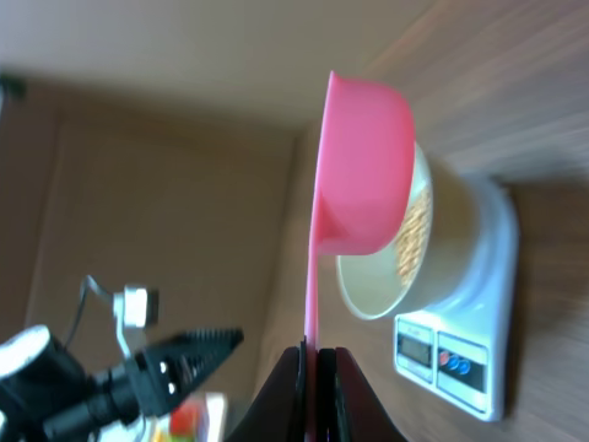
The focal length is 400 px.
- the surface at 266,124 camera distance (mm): 1139
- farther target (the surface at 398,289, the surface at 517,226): surface at 398,289
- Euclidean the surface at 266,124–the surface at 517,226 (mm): 895
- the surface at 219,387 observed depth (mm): 1132
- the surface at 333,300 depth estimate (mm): 696
